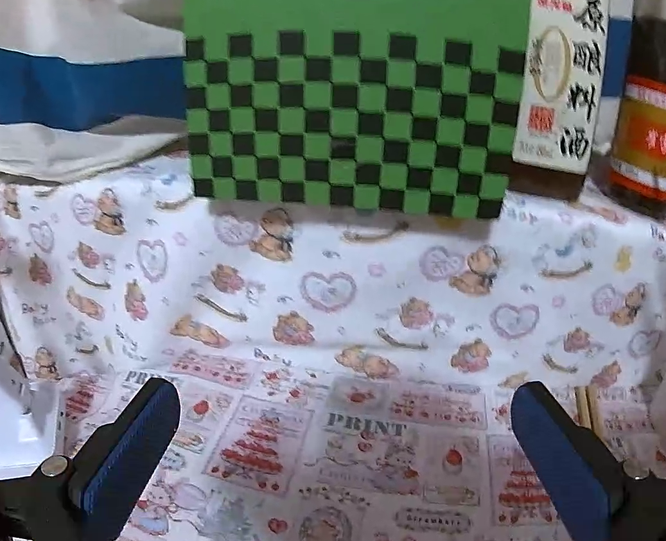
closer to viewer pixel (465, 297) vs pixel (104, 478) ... pixel (104, 478)
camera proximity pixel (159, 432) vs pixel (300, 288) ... pixel (159, 432)
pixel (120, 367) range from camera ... 31.0 cm
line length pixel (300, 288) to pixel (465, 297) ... 10.8 cm
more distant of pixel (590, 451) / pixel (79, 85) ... pixel (79, 85)
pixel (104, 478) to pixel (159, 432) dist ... 2.9 cm
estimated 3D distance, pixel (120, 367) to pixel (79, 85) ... 23.9 cm
